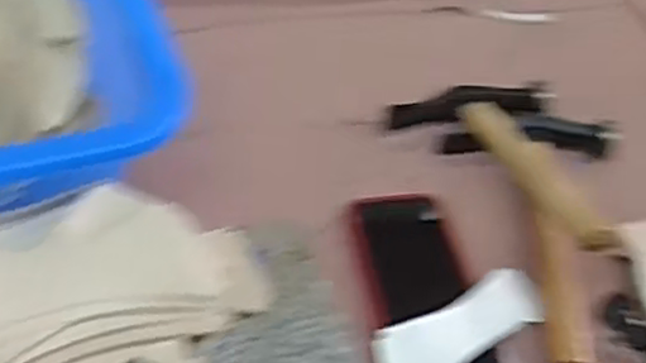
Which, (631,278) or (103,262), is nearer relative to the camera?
(103,262)

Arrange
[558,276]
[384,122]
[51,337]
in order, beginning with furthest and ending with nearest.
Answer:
[384,122] > [558,276] > [51,337]

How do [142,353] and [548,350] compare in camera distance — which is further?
[548,350]

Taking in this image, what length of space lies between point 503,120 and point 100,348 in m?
0.361

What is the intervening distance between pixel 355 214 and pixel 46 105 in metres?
0.233

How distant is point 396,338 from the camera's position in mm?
564

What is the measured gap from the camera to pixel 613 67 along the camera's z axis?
2.633 ft

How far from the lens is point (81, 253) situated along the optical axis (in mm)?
499

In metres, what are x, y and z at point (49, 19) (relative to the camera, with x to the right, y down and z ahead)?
(-0.200, -0.119, 0.633)

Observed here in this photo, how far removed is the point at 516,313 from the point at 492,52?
13.03 inches

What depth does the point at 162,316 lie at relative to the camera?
510 millimetres

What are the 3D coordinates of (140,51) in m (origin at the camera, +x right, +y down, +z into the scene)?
(-0.128, -0.091, 0.604)

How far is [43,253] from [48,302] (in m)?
0.028

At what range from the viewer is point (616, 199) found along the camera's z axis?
2.549 ft

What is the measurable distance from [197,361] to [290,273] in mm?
105

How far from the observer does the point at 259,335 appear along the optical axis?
54.6 cm

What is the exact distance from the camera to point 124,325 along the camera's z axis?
0.501 m

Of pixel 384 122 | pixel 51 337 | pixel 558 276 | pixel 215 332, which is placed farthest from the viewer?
pixel 384 122

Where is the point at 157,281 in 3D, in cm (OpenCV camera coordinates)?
(-9.8, 5.9, 50.8)

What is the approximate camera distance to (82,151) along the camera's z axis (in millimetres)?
520

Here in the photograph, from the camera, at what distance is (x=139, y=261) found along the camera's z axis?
0.508m

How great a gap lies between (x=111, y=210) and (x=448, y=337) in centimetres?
23.3

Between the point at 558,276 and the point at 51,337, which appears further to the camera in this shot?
the point at 558,276
